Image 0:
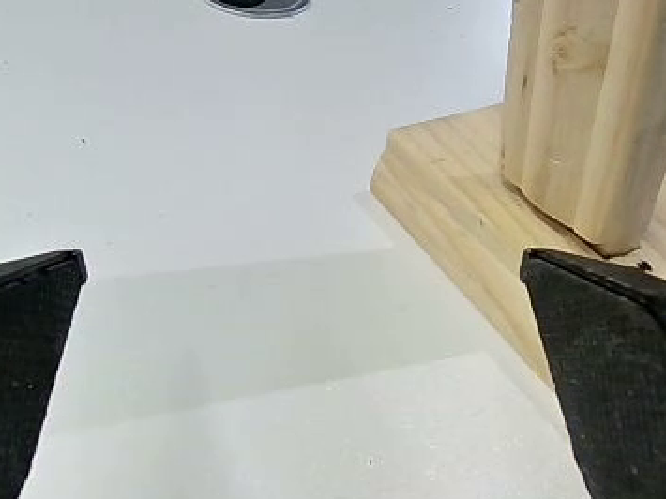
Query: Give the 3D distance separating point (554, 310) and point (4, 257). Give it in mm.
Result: 152 mm.
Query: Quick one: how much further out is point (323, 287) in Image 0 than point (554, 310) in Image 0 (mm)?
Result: 86 mm.
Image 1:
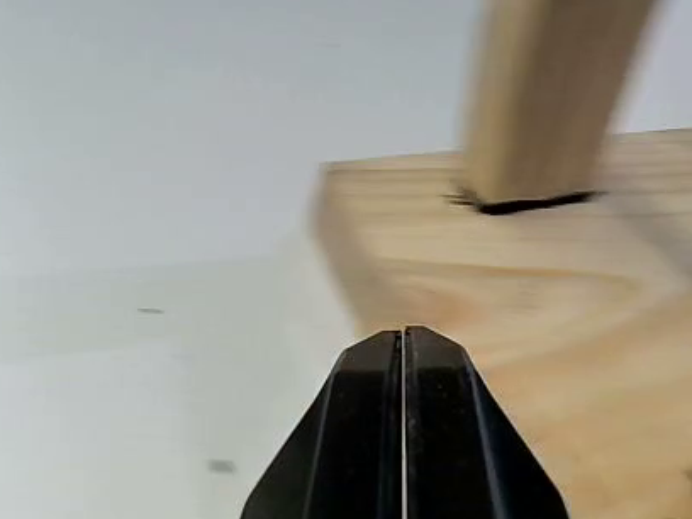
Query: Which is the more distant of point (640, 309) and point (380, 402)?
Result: Point (640, 309).
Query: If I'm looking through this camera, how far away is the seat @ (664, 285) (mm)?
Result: 137 mm.
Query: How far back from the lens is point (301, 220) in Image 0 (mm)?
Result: 196 mm.
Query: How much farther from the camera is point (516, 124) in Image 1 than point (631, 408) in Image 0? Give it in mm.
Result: 69 mm.
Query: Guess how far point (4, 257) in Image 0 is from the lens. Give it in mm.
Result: 166 mm.
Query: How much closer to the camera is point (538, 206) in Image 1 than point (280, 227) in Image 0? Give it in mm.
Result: 33 mm.
